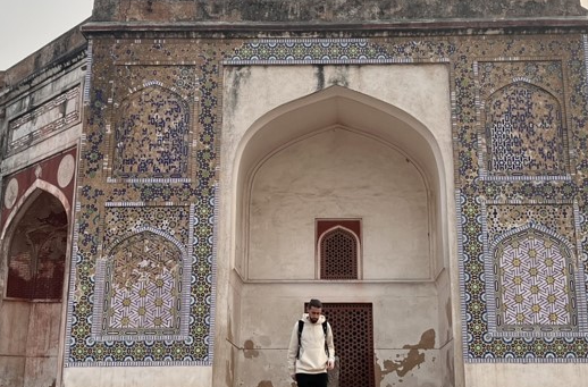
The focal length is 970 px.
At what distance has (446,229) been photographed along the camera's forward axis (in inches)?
415

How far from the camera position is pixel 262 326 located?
11.9m

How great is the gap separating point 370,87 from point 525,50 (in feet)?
5.94

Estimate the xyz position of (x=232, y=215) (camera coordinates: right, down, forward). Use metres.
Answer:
(-0.67, 0.23, 10.61)

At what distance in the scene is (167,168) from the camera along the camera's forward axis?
10.7 m

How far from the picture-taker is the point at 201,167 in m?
10.7

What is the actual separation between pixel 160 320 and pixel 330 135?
3548mm

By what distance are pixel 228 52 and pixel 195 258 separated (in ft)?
7.93

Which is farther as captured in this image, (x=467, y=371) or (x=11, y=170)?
(x=11, y=170)

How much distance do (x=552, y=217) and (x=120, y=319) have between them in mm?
4665

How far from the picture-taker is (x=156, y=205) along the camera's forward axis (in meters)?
10.6

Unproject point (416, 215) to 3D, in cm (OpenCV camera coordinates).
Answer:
(154, 27, 1230)

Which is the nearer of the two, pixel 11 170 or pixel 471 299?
pixel 471 299

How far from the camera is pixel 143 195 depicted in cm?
1061

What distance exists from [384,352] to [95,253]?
3.67 metres

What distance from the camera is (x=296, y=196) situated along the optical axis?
12441 mm

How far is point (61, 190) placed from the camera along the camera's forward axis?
38.6 ft

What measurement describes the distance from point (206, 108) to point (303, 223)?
2.25 m

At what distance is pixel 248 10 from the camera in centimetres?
1121

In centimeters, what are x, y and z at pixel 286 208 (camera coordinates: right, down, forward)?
(-9, 18, 1241)

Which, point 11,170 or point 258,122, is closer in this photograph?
point 258,122
